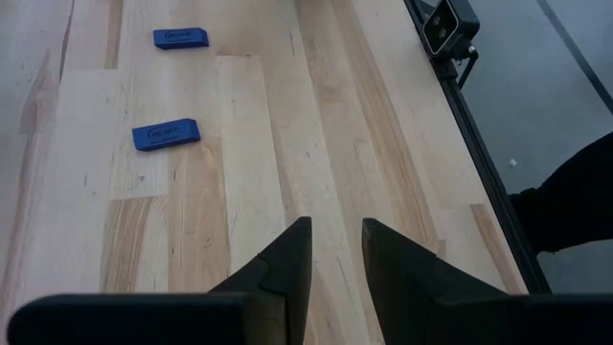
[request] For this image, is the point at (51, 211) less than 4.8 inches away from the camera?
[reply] No.
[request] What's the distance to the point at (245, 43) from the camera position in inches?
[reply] About 12.2 inches.
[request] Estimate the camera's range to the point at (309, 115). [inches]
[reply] About 11.3 inches.
